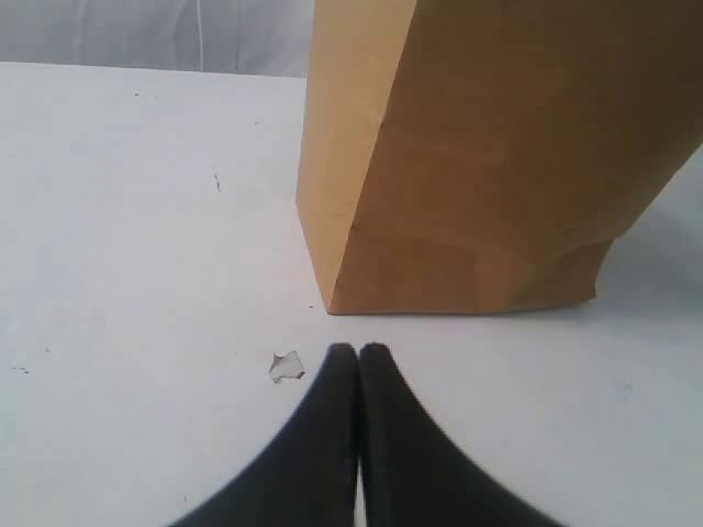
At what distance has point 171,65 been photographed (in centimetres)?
68.7

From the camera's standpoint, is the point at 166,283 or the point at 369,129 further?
the point at 166,283

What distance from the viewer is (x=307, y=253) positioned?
15.86 inches

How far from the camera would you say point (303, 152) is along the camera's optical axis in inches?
15.20

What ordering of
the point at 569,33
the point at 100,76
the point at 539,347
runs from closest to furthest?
the point at 569,33, the point at 539,347, the point at 100,76

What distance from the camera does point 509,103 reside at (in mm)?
249

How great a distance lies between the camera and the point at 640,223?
1.809 feet

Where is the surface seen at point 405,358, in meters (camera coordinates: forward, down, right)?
(0.334, 0.074, 0.035)

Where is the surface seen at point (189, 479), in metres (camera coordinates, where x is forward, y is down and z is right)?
(0.247, 0.109, -0.072)

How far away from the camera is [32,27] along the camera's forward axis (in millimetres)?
626

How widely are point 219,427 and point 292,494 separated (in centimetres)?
22.3

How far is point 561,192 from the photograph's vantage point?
0.296m

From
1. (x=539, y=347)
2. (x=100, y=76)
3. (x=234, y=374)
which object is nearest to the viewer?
(x=234, y=374)

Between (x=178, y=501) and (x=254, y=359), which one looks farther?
(x=254, y=359)

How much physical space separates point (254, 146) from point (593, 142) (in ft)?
1.122

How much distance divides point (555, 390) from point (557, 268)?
0.254 feet

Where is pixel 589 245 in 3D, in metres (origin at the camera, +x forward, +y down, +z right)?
(0.340, 0.004, 0.150)

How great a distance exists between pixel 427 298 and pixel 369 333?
0.045m

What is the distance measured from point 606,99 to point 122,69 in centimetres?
54.7

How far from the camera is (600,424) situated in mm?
320

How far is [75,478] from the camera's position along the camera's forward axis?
23.8 cm

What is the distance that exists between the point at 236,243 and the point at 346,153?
0.136 m
